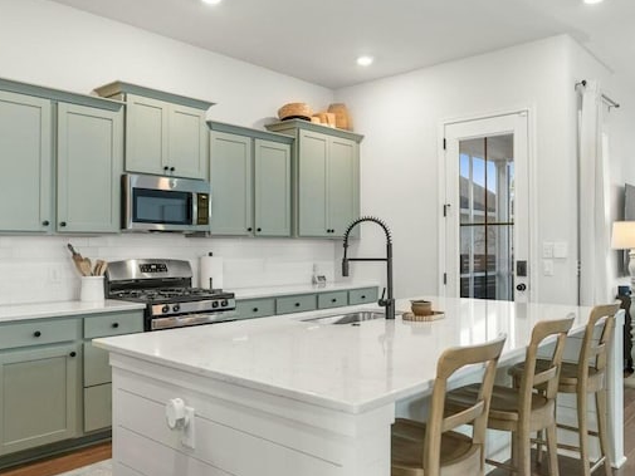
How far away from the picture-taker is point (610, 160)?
5.91 meters

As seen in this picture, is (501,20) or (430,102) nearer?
(501,20)

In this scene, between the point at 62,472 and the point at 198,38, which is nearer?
the point at 62,472

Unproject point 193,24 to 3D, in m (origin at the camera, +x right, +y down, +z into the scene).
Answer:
(-0.99, -1.70, 4.59)

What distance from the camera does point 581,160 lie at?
4.83 meters

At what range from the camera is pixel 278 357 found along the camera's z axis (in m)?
1.98

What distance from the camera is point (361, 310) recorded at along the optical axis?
3.34 m

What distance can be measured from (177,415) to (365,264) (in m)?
4.49

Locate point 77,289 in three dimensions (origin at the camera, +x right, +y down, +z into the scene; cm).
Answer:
(-174, 37, 417)

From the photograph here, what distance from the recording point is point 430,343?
2.30m

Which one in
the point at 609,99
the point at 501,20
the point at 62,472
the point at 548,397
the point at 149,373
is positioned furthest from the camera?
the point at 609,99

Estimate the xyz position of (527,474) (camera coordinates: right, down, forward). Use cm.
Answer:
(87, 98, 238)

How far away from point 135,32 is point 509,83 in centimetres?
318

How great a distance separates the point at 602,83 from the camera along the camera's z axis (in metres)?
5.64

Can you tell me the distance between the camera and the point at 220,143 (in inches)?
193

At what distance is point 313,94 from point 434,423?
5.00 metres

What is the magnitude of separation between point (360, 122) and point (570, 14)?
2349 millimetres

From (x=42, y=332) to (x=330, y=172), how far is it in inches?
127

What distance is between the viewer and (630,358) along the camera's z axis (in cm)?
601

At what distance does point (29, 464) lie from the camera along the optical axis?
11.2 feet

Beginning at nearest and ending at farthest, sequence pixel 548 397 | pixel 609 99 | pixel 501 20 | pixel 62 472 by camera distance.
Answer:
pixel 548 397 → pixel 62 472 → pixel 501 20 → pixel 609 99

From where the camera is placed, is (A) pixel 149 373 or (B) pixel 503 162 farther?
(B) pixel 503 162

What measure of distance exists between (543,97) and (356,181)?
2041 mm
